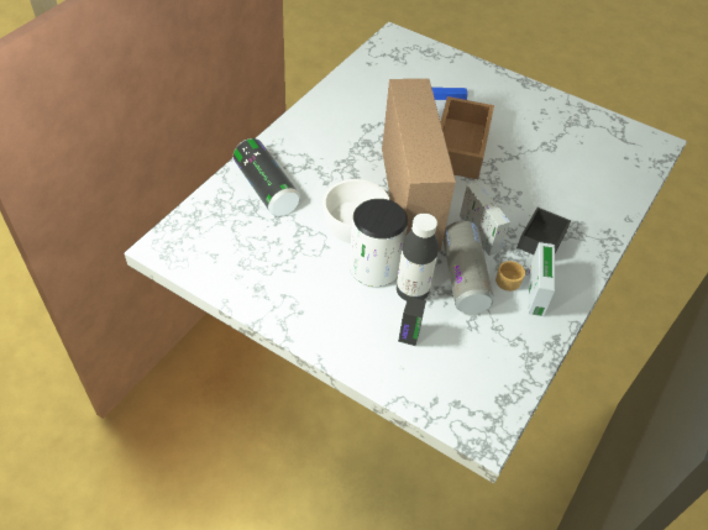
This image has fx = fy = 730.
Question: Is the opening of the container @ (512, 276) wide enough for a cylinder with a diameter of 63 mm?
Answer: no

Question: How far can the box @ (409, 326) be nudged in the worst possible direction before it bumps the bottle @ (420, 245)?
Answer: 42 mm

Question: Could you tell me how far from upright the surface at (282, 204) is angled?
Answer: 1°

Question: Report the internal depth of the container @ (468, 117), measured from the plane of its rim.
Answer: 39 mm

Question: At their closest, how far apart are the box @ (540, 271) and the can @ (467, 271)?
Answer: 54 mm

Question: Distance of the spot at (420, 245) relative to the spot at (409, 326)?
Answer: 107 mm

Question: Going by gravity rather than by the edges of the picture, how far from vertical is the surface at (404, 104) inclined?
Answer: 90°

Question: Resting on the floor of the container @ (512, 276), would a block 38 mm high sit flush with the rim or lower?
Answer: no

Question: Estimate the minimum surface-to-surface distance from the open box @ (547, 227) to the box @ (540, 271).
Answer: 22 mm

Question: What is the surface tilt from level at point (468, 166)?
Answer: 90°

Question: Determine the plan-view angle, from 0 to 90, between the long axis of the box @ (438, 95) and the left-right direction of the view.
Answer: 1°

